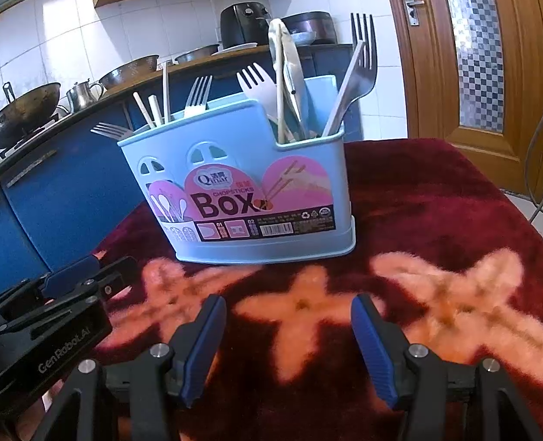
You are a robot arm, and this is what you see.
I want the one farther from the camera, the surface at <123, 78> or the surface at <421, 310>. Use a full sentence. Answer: Of the surface at <123, 78> and the surface at <421, 310>, the one sitting further away is the surface at <123, 78>.
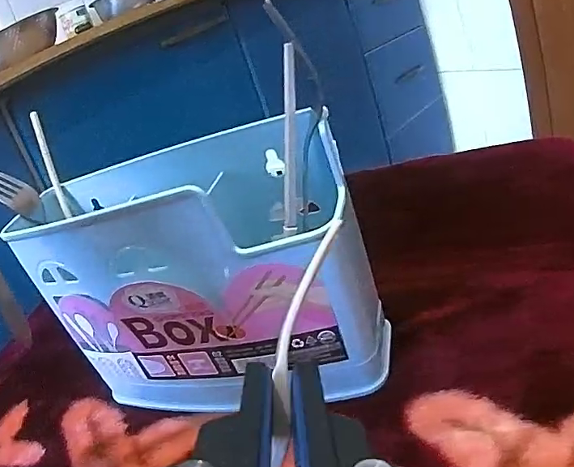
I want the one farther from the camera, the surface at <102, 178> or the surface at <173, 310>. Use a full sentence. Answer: Of the surface at <102, 178> and the surface at <173, 310>, the one sitting further away is the surface at <102, 178>.
